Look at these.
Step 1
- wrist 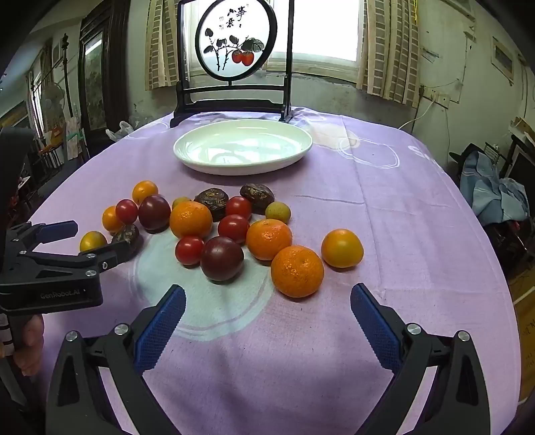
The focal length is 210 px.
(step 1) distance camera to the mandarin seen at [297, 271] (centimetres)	15.3
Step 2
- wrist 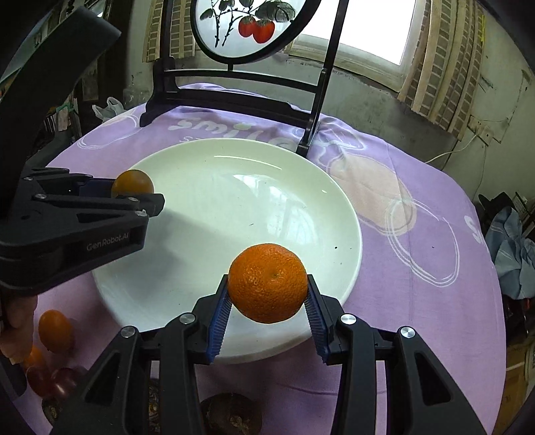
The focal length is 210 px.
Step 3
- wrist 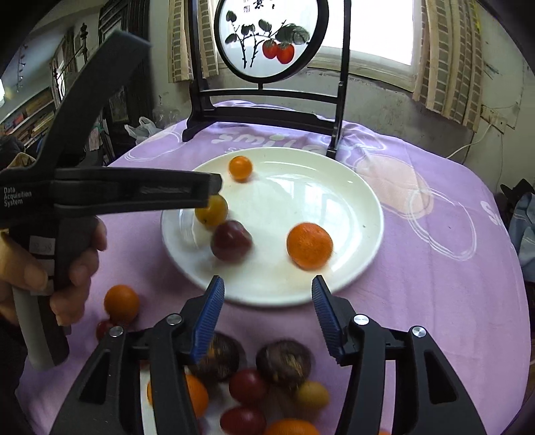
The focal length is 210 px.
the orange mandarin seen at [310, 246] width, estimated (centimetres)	4.5
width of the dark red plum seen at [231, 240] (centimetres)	3.8
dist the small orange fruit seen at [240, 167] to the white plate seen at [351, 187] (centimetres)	15.3
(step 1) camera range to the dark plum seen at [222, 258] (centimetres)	16.2
